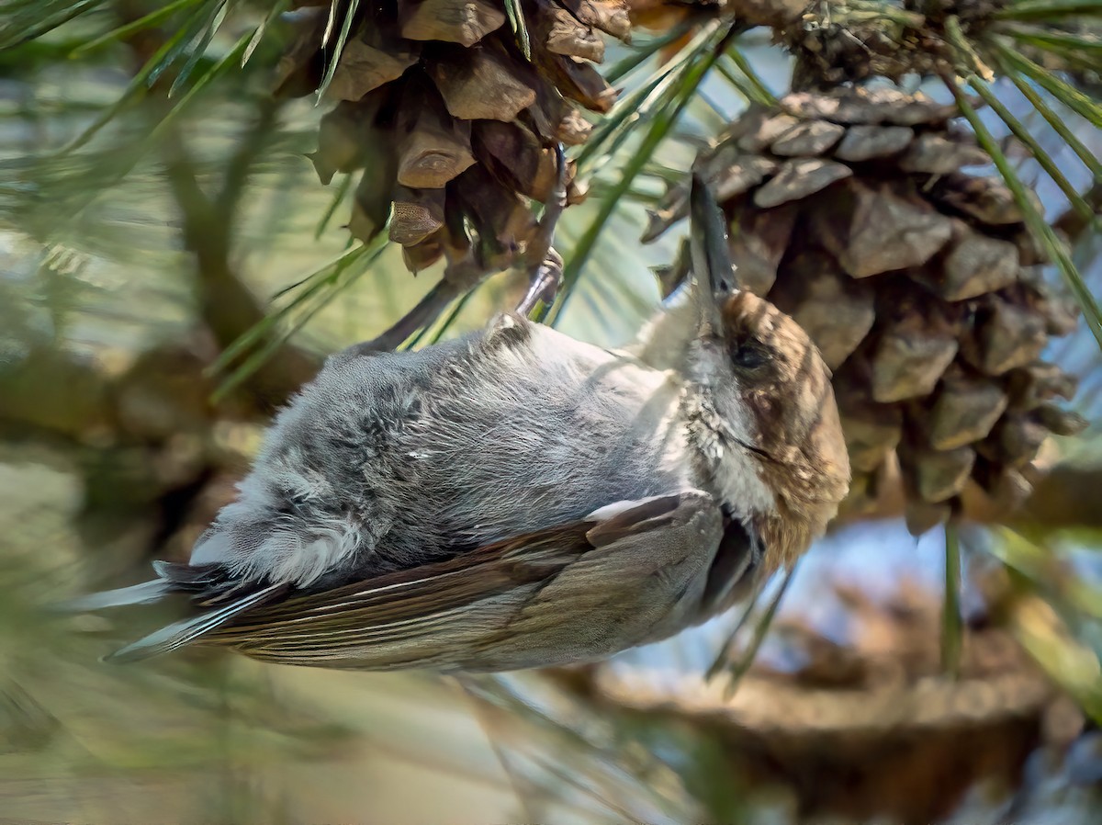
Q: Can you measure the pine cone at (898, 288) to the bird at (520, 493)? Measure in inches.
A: 2.0 in.
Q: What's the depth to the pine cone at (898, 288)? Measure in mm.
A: 178 mm.
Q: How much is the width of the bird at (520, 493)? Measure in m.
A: 0.041 m.
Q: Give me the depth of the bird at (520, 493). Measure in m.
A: 0.178 m.
